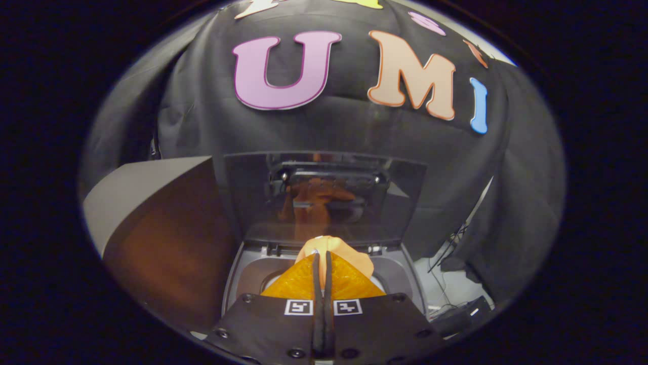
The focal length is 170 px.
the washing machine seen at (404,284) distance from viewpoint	26.9 centimeters
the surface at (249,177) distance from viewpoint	24.7 centimeters
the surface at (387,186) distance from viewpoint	27.2 centimeters
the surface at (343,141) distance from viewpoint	42.6 centimeters
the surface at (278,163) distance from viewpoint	24.2 centimeters
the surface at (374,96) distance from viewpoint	32.5 centimeters
